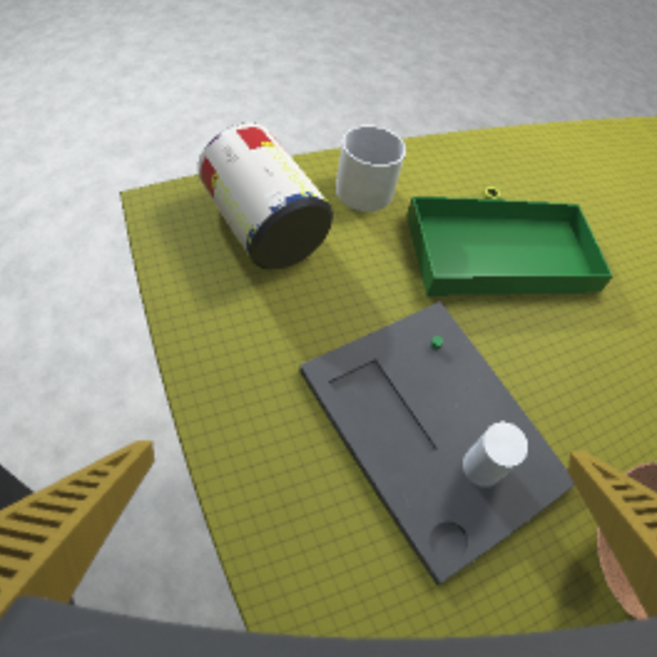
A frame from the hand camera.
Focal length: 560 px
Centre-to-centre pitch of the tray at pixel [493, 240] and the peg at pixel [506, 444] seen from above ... 0.213 m
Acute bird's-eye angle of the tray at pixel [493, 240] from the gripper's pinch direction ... 10 deg
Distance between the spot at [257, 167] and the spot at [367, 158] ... 0.141 m
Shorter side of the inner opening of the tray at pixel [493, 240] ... 0.088 m
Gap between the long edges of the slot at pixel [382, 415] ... 0.040 m
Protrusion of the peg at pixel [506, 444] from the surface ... 0.043 m
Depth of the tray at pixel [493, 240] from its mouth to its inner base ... 0.024 m
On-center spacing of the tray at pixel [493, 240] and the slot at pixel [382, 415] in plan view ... 0.210 m
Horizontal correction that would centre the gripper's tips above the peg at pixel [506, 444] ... 0.141 m
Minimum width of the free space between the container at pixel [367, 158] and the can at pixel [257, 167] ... 0.041 m
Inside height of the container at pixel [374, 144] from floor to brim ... 0.050 m
